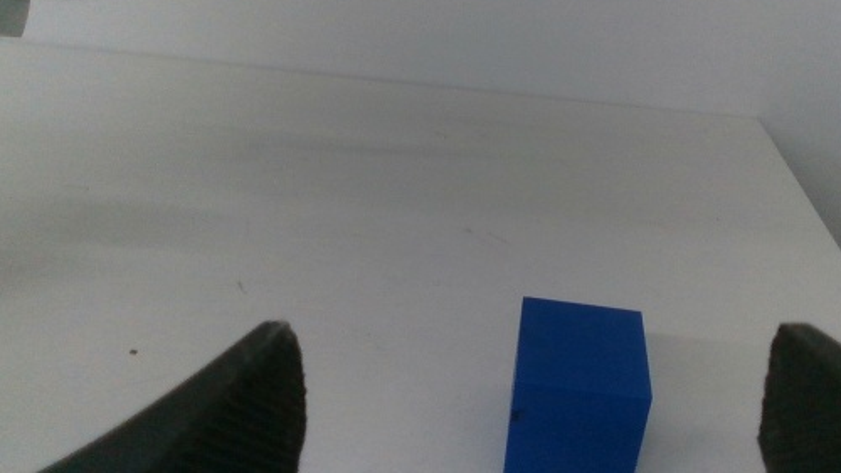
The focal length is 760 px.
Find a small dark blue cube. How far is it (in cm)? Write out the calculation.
Location: (582, 382)
Edges: (514, 384), (651, 400)
Apparent size = √((651 − 514)² + (400 − 384)²) = 138 px
True size ≈ 4.7 cm
Depth = focal length × true size ÷ apparent size = 760 × 4.7 ÷ 138 = 25.9 cm
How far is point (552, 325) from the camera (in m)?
0.29
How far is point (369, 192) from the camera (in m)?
0.48
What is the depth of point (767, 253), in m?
0.45
